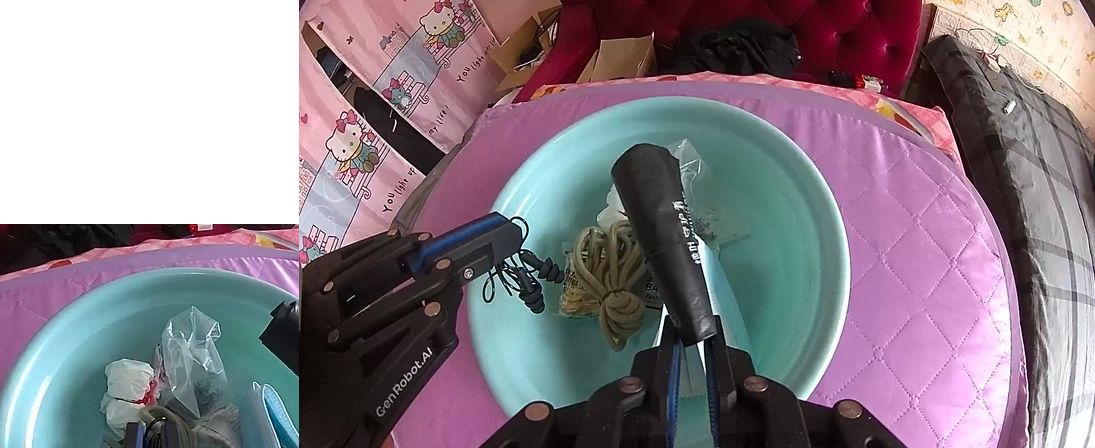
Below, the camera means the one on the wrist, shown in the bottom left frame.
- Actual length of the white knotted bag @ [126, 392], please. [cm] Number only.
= 6.2
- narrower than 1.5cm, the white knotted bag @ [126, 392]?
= no
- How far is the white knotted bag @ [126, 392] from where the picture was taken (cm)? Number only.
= 24.3
